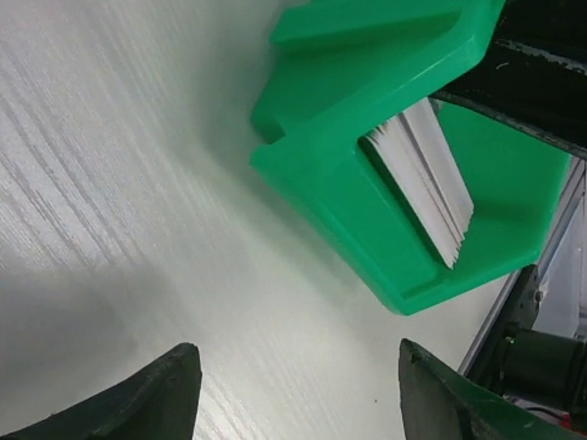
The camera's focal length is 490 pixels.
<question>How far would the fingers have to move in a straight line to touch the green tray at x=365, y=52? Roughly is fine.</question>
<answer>approx. 9 cm</answer>
